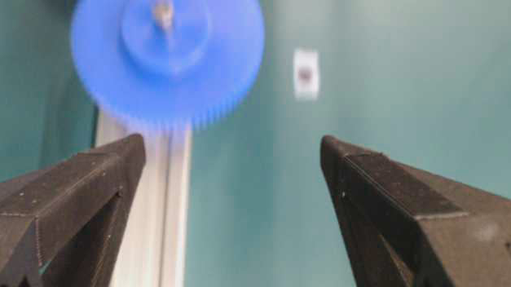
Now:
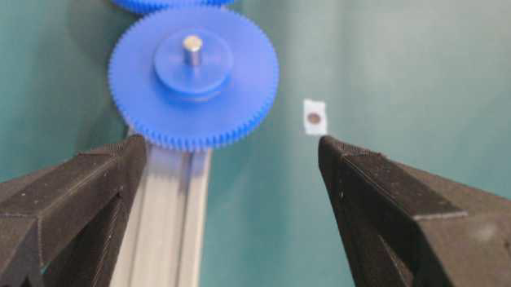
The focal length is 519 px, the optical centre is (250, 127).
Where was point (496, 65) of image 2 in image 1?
[509, 3]
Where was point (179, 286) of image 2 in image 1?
[164, 274]
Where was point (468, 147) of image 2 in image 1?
[471, 103]
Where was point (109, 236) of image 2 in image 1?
on the gripper
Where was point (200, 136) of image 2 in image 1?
[178, 116]
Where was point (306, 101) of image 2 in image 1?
[296, 52]
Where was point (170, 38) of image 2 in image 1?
[139, 0]
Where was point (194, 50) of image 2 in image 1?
[165, 18]
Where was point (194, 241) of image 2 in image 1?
[178, 226]
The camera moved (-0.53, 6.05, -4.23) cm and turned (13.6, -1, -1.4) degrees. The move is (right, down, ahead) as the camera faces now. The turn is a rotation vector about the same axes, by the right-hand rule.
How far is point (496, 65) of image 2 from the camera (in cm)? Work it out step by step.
In image 1: (509, 3)
Lens distortion: small
With the camera's turn undone = (509, 3) rotated by (-13.6, 1, 1.4) degrees = (515, 134)
Shift in y = 134 − 65 = 69 px
Pixels from centre = 134 − 127 = 7 px
Depth = (focal length × move down − pixels from centre × move ahead) / shift = (519 × 6.05 − 7 × (-4.23)) / 69 = (3139.95 − (-29.61)) / 69 = 3169.56 / 69 = 45.9 cm
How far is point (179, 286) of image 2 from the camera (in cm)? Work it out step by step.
In image 1: (164, 274)
Lens distortion: small
With the camera's turn undone = (164, 274) rotated by (-13.6, 1, 1.4) degrees = (159, 417)
Shift in y = 417 − 286 = 131 px
Pixels from centre = 417 − 127 = 290 px
Depth = (focal length × move down − pixels from centre × move ahead) / shift = (519 × 6.05 − 290 × (-4.23)) / 131 = (3139.95 − (-1226.7)) / 131 = 4366.65 / 131 = 33.3 cm
